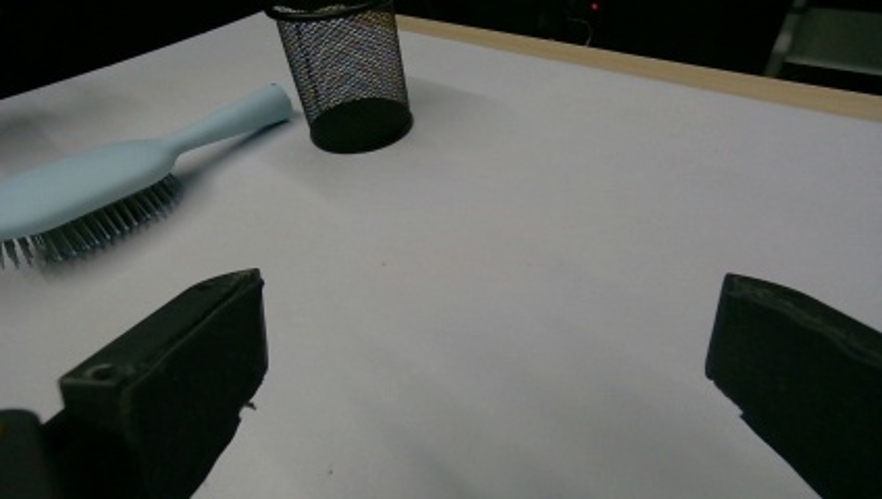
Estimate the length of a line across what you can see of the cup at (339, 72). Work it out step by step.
Actual size ≈ 7.6 cm
Edges: (293, 80), (400, 63)
Apparent size = √((400 − 293)² + (80 − 63)²) = 108 px
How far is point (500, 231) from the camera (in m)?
0.256
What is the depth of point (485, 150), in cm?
31.9
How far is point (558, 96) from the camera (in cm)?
36.7
